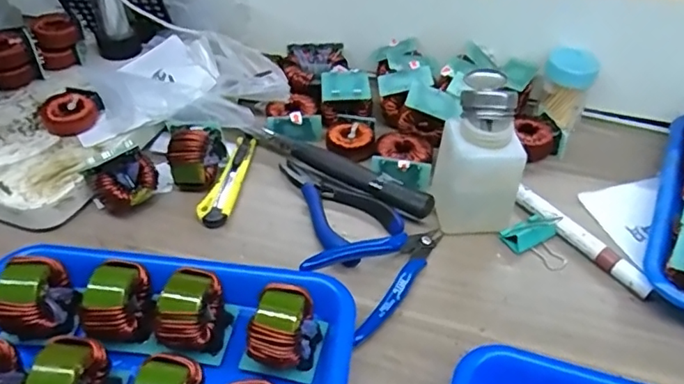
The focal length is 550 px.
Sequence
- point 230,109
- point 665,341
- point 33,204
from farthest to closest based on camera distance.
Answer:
point 230,109
point 33,204
point 665,341

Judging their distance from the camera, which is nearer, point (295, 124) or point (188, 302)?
point (188, 302)

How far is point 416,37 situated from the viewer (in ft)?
1.91

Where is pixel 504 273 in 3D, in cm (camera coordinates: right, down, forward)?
(12.4, 6.2, 42.3)

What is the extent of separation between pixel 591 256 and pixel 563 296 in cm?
4.4

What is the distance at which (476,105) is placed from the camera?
1.312ft

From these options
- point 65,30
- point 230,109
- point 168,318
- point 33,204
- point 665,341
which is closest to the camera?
point 168,318

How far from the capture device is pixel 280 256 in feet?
1.43

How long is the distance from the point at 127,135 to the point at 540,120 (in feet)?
1.25

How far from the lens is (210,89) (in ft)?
1.71

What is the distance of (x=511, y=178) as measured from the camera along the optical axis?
410 millimetres

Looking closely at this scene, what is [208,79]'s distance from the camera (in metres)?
0.53

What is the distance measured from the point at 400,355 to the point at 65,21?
18.26 inches

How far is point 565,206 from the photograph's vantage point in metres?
0.48

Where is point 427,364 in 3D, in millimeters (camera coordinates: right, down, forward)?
(56, 114, 366)

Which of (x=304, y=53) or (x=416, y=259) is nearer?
(x=416, y=259)

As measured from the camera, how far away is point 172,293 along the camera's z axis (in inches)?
13.45

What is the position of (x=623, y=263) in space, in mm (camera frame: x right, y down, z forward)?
(208, 53, 410)

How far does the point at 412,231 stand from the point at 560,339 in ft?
0.43

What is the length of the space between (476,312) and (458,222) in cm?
7.5

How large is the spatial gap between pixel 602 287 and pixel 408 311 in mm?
148

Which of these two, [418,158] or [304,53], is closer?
[418,158]

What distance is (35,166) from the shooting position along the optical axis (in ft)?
1.51
